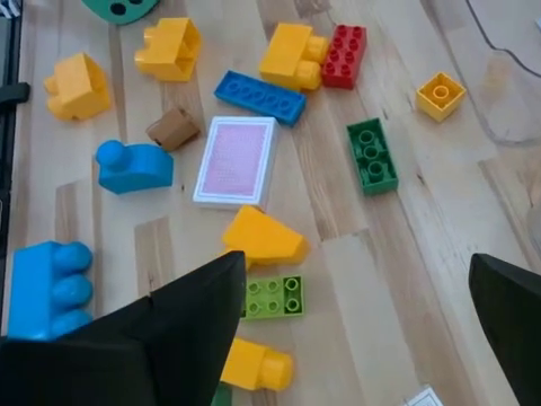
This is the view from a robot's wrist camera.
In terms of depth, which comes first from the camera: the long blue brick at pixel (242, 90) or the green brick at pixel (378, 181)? green brick
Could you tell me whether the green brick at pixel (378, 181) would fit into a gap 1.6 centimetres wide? No.
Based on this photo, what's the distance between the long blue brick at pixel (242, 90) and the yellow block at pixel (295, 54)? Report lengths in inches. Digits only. 2.7
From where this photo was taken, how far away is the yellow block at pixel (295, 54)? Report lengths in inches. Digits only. 14.4
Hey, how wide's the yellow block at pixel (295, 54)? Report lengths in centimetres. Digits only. 5.7
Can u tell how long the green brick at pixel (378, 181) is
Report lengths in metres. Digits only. 0.068
